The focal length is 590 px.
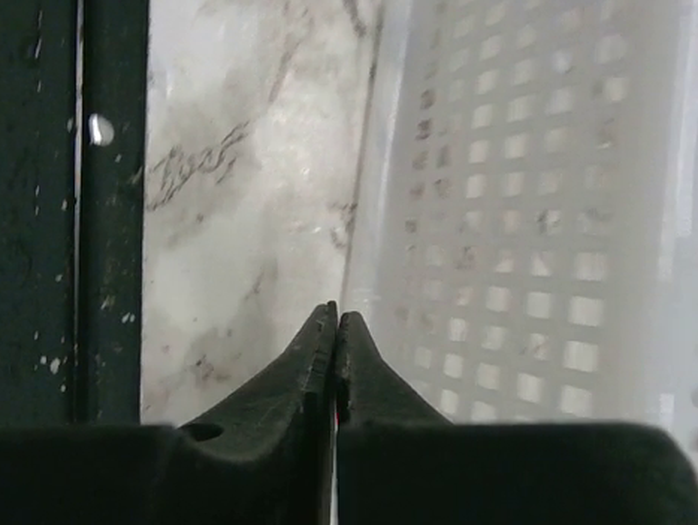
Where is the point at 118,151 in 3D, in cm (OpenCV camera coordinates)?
(-7.4, -3.5, 18.8)

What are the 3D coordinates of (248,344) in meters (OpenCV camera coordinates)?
(-0.033, 0.027, 0.198)

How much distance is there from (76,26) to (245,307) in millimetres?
104

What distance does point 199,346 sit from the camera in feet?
0.64

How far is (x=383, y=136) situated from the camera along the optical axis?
21.0cm

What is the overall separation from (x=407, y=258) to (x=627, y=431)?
0.17 metres

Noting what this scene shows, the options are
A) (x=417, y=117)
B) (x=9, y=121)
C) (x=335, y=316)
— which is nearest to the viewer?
(x=335, y=316)

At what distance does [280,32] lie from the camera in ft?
0.65

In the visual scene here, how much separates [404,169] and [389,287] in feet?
0.14

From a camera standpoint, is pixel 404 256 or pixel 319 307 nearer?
pixel 319 307

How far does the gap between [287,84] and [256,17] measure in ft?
0.08

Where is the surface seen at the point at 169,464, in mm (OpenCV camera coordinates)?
(-11, 13, 37)

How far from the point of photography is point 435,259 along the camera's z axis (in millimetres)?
198

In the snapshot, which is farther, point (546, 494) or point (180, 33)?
point (180, 33)

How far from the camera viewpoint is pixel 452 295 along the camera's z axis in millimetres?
193

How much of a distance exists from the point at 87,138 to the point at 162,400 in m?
0.09

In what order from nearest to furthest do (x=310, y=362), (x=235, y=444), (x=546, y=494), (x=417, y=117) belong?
(x=546, y=494) < (x=235, y=444) < (x=310, y=362) < (x=417, y=117)

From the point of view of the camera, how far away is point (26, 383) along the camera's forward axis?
17.9 centimetres

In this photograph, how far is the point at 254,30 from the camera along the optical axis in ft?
0.65

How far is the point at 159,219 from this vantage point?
189mm

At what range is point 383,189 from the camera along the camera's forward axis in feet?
0.69

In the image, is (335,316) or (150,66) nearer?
(335,316)

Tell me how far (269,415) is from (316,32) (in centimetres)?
15.6
